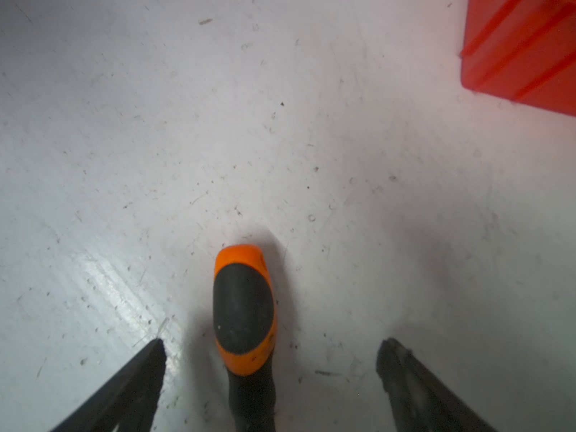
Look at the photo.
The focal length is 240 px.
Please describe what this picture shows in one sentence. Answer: The picture shows an orange and black handled tool lying on a scuffed, pale surface between two dark gripper fingers, with part of a red ridged object in the upper right corner.
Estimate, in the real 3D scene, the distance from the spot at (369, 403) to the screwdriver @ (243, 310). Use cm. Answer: Approximately 7.3 cm
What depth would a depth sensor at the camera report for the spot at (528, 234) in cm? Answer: Approximately 13.3 cm
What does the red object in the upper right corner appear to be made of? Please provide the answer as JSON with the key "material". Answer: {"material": "plastic"}
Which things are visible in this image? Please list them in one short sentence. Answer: A tool with an orange and black handle, part of a red ridged object, two dark gripper fingers and a pale speckled surface are visible.
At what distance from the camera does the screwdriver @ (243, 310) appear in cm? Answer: Approximately 9.2 cm
